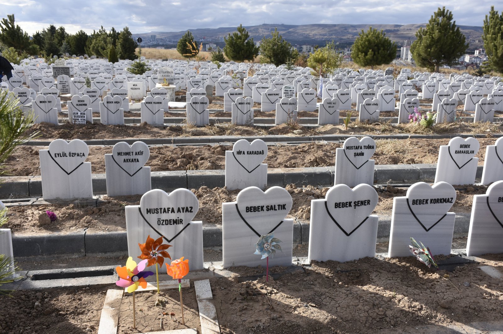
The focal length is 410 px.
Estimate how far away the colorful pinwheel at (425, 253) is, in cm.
386.3
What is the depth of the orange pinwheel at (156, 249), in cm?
329.3
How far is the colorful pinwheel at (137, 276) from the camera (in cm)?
303.5
